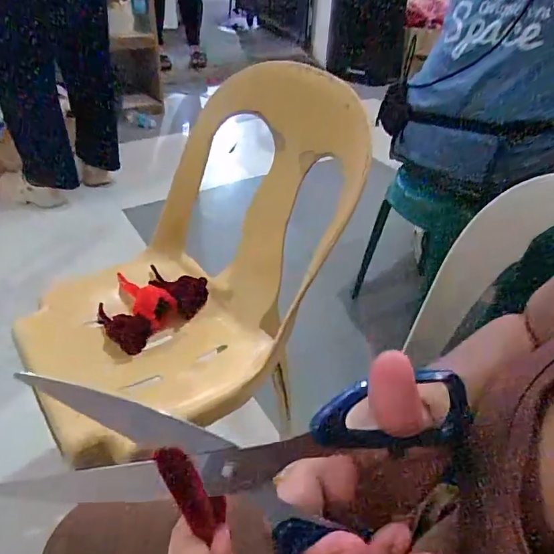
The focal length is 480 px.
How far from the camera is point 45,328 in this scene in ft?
2.492

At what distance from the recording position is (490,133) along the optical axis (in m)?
0.957

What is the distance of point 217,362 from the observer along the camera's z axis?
0.767 m

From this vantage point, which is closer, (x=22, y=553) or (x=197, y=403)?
(x=197, y=403)

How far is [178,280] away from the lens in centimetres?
83.5

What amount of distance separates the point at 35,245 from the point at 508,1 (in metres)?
1.597

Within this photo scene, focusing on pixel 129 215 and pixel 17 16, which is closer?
pixel 129 215

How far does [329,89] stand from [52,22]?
5.796ft

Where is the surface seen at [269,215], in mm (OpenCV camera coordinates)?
(-14, -109, 838)

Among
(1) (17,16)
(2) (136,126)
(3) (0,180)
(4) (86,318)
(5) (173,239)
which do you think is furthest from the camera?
(2) (136,126)

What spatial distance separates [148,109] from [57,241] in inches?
36.06

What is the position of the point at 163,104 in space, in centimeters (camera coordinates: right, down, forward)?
(-56.3, -85.5, 236.0)

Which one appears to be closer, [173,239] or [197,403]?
[197,403]

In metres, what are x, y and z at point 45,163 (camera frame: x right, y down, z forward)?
(-0.831, -0.408, 1.710)

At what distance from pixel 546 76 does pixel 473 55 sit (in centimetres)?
13.7

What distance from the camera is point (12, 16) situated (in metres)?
1.919

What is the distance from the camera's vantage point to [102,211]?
1832 mm

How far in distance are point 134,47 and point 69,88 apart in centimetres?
53.6

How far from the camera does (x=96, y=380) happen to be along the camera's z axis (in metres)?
0.708

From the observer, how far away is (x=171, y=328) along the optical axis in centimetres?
80.3

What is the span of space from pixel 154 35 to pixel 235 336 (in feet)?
7.298

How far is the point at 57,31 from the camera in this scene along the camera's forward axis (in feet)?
6.465

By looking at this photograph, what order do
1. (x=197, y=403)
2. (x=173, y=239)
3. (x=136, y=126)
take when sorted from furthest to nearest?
(x=136, y=126) > (x=173, y=239) > (x=197, y=403)
